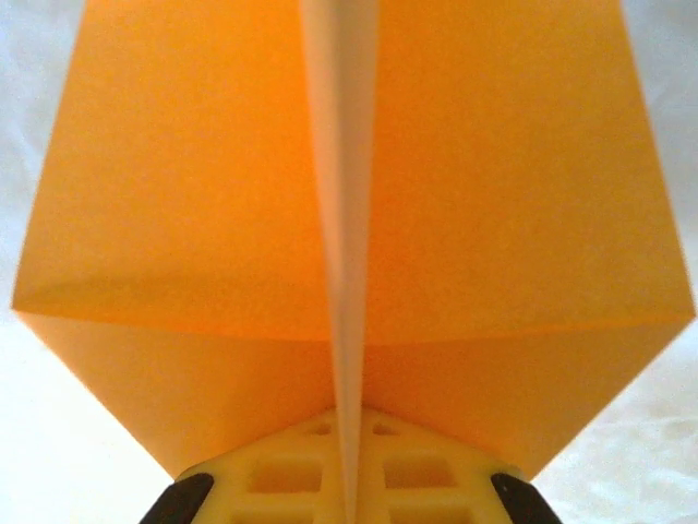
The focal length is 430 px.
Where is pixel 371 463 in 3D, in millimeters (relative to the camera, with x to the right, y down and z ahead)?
(3, 31, 67)

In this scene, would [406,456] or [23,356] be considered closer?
[406,456]

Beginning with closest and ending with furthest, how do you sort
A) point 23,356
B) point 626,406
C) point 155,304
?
1. point 155,304
2. point 626,406
3. point 23,356

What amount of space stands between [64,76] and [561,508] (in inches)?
8.36

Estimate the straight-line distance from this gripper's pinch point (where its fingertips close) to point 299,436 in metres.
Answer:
0.021

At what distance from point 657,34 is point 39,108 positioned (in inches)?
6.96

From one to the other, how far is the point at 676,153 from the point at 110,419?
0.667 feet

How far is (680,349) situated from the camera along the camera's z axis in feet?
0.412

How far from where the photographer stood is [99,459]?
0.166 m

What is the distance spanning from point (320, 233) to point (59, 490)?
0.191 m

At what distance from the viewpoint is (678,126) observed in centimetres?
11.1

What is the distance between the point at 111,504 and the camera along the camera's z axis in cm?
17.1

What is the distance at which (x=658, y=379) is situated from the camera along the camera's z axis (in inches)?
5.06

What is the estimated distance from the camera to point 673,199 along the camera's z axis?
0.379ft

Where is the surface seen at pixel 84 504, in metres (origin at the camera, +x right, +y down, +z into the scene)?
(-0.108, 0.097, 0.173)

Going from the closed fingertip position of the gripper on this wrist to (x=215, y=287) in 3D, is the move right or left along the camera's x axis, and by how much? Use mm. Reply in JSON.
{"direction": "left", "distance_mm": 17}

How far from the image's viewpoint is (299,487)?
70 mm

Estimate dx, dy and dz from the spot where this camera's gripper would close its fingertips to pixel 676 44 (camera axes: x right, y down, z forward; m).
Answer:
(0.081, -0.091, 0.013)

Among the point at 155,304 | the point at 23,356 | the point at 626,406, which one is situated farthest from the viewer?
the point at 23,356

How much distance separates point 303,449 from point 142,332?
0.035m

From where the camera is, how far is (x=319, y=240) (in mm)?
53

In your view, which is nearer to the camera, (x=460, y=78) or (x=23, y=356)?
(x=460, y=78)

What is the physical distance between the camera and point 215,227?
0.053 meters

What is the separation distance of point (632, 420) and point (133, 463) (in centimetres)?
17.7

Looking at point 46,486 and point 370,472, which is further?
point 46,486

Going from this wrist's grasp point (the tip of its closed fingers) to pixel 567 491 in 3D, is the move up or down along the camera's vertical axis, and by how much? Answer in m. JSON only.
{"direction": "down", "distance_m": 0.040}

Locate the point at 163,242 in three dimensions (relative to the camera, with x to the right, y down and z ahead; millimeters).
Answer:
(-23, -3, 53)
